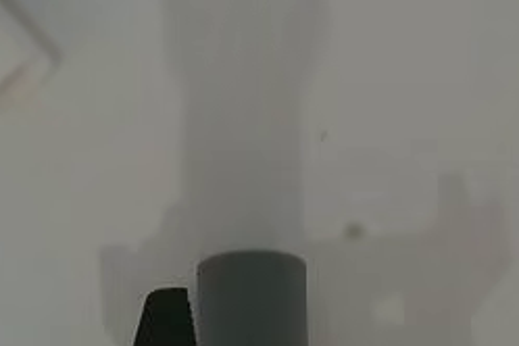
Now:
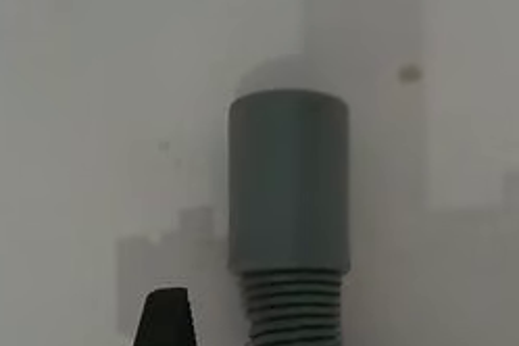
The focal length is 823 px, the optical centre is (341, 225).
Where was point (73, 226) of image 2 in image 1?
out of view
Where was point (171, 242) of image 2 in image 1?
out of view
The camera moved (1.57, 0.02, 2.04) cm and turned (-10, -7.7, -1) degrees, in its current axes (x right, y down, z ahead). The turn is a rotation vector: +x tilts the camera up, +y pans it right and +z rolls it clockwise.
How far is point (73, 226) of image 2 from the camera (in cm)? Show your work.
Match in image 1: out of view, so can't triangulate
Depth ≈ 18.1 cm
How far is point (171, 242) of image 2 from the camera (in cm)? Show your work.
Match in image 1: out of view, so can't triangulate
Depth ≈ 18.3 cm
